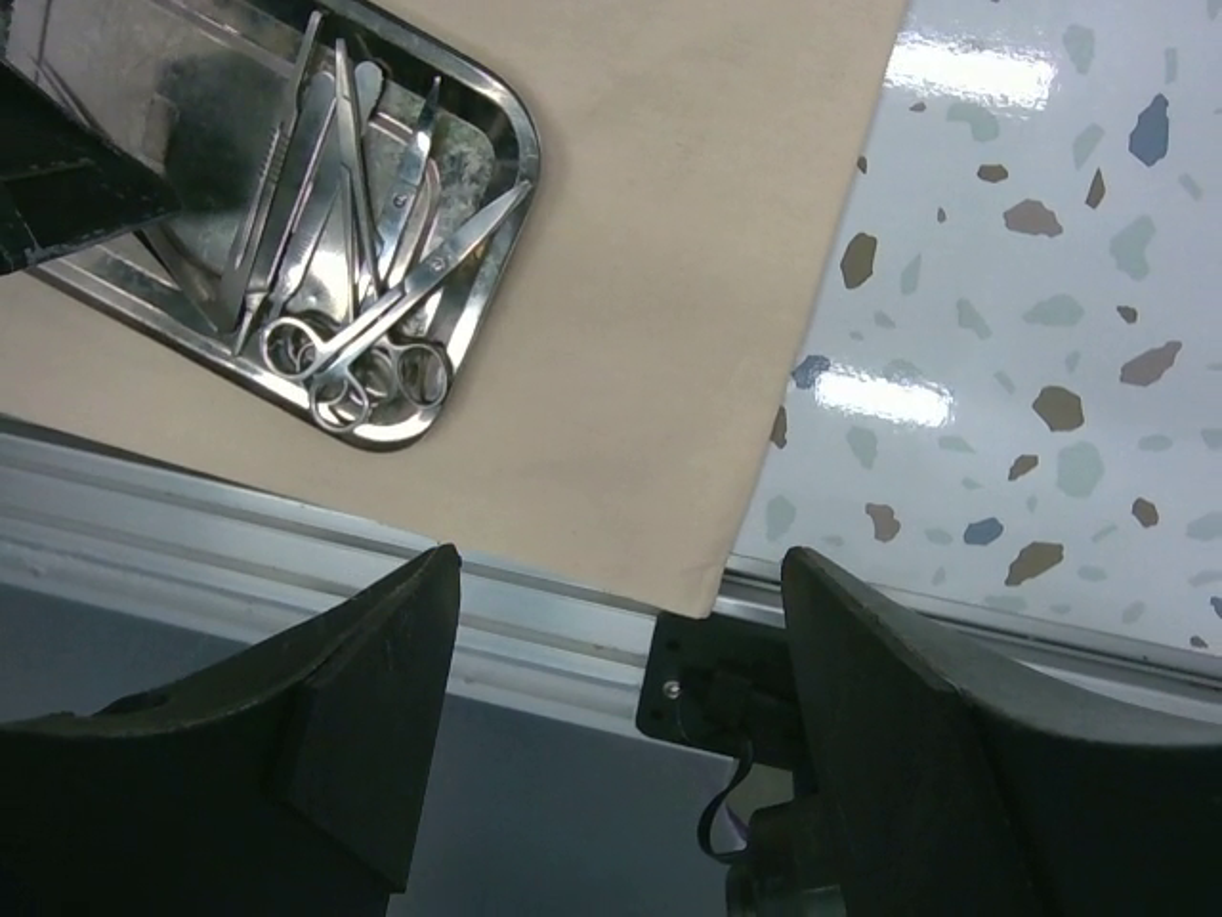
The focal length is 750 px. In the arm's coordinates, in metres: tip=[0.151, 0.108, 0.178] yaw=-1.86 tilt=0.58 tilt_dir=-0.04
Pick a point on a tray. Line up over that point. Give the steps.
Tray: at (180, 77)
Where the gripper would land: (691, 385)
Offset right in the picture ≈ -0.203 m
Offset up in the picture ≈ 0.119 m
Picture right, in the arm's axes = (cos(yaw), sin(yaw)) = (cos(-1.86), sin(-1.86)) = (-0.285, -0.958)
Picture up, in the arm's axes = (-sin(yaw), cos(yaw)) = (0.958, -0.285)
Move = offset right · picture right + offset up · picture up = -0.203 · (-0.285, -0.958) + 0.119 · (0.958, -0.285) = (0.172, 0.161) m
New position = tip + move = (0.151, 0.108) + (0.172, 0.161) = (0.323, 0.269) m
Distance to move = √(0.172² + 0.161²) = 0.236 m
Already lined up (within 0.02 m)? 0.236 ≥ 0.02, so no
